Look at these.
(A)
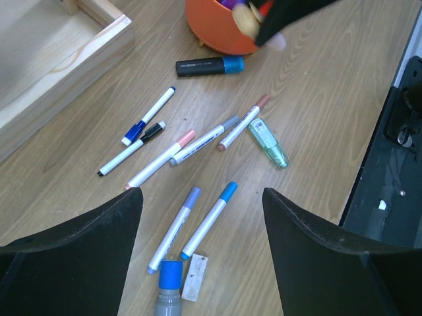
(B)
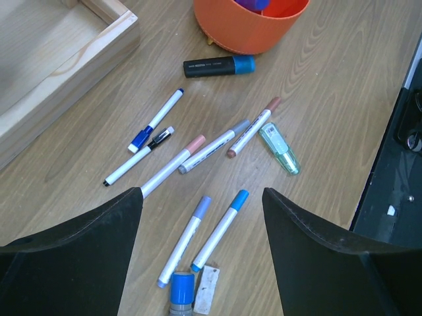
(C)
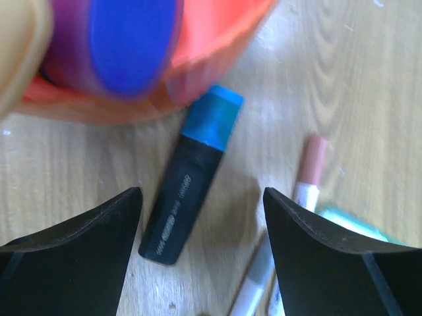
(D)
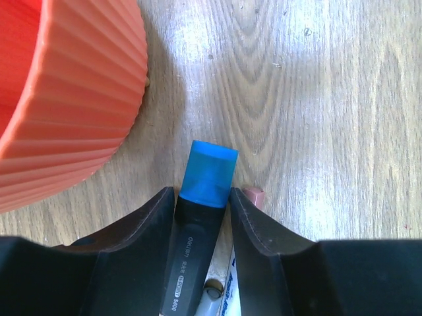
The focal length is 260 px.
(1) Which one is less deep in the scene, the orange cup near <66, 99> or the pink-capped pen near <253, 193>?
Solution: orange cup
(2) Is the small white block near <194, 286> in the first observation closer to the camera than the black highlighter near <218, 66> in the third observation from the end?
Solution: yes
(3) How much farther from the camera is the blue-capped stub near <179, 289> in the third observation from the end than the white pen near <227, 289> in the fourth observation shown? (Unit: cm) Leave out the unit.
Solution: 14.0
